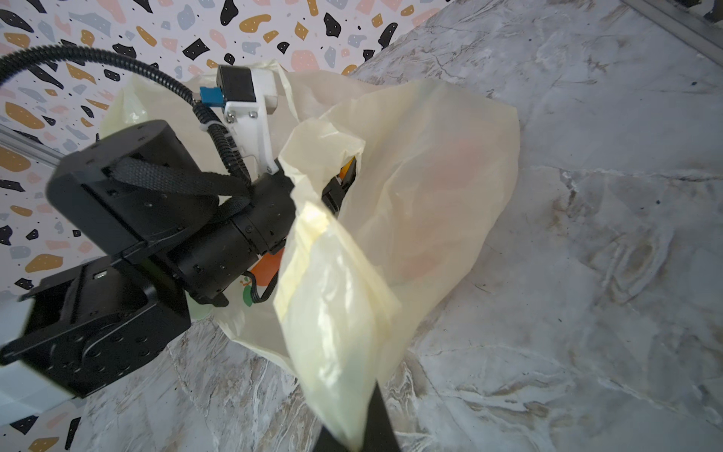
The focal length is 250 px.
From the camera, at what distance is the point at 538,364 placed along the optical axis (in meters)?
0.214

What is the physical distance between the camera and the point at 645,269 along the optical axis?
0.205 m

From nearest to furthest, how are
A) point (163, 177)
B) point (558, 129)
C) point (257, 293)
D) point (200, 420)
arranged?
point (163, 177) → point (257, 293) → point (558, 129) → point (200, 420)

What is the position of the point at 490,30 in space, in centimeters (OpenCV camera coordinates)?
(21.3, -28.7, 39.9)

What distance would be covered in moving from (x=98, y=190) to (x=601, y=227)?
1.240 feet

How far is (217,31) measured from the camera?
0.508 meters

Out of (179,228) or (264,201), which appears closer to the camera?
(179,228)

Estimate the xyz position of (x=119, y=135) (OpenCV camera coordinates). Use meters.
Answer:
(-0.149, -0.052, 0.158)

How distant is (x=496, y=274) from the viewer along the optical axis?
258 millimetres

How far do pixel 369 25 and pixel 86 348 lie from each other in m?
0.608

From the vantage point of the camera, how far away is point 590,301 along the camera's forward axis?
0.700 ft

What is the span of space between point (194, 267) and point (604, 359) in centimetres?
31.7

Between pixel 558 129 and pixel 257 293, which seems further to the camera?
pixel 558 129

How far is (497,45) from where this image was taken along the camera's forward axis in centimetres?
38.0

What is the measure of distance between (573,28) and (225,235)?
47.2 cm

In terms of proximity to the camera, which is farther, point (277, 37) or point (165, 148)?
point (277, 37)

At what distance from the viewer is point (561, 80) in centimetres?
30.7

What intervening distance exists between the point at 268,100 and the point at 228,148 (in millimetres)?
51

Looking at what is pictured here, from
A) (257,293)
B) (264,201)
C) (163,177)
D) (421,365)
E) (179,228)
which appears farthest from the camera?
(421,365)

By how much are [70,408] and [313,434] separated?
2.322ft

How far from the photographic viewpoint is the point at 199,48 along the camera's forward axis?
0.529 metres

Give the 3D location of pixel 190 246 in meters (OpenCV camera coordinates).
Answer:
(-0.120, 0.015, 0.182)

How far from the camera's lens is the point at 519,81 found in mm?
335
